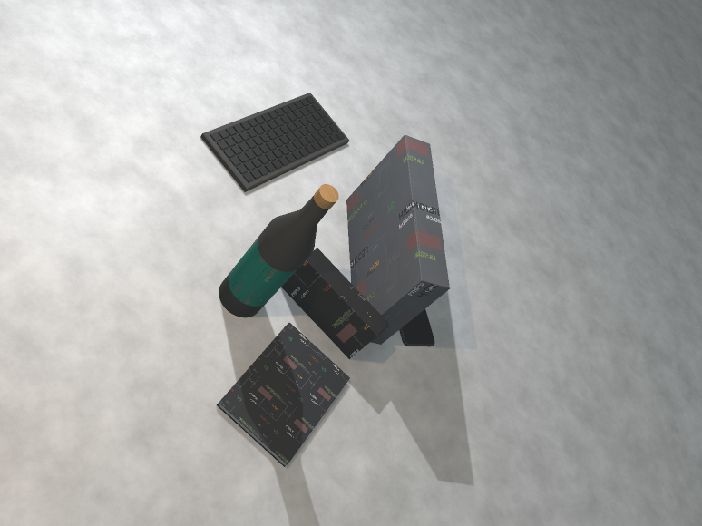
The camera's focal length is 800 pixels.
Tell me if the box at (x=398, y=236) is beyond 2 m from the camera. No.
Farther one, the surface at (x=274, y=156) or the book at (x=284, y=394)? surface at (x=274, y=156)
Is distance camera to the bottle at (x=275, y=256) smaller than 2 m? Yes.
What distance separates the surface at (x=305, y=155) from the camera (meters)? 1.52
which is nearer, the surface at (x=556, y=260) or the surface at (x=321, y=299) surface at (x=321, y=299)
